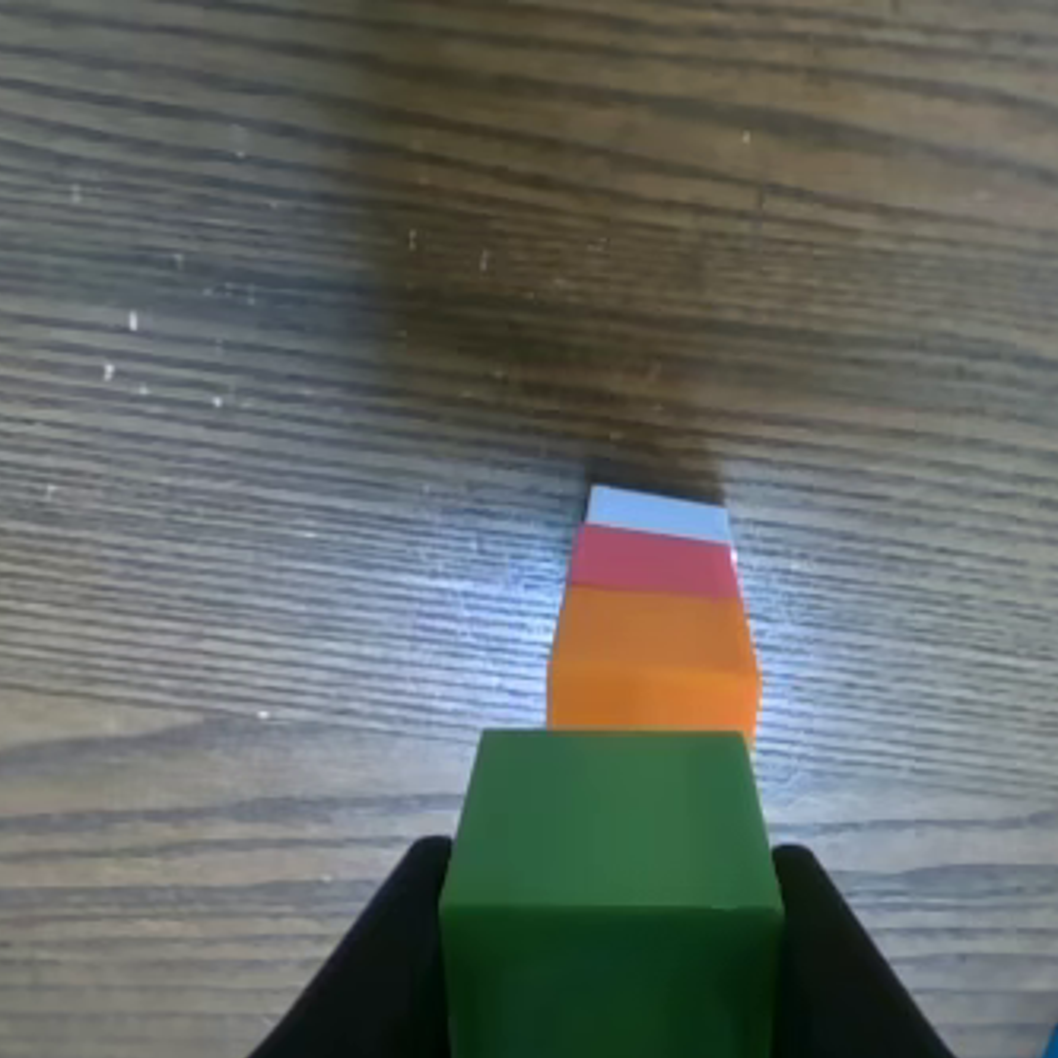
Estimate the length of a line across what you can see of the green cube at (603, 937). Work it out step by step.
Physical size ≈ 2.5 cm
Opposite edges: (443, 937), (779, 937)
Size in pixels = 779 - 443 = 336 px
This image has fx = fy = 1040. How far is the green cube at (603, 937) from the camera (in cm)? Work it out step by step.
Depth = focal length * physical size / size in pixels = 1040 * 2.5 / 336 = 7.7 cm
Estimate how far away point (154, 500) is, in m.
0.200
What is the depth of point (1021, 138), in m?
0.174
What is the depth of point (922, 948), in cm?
22.9
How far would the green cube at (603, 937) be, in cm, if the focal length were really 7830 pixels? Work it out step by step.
Depth = focal length * physical size / size in pixels = 7830 * 2.5 / 336 = 58.3 cm
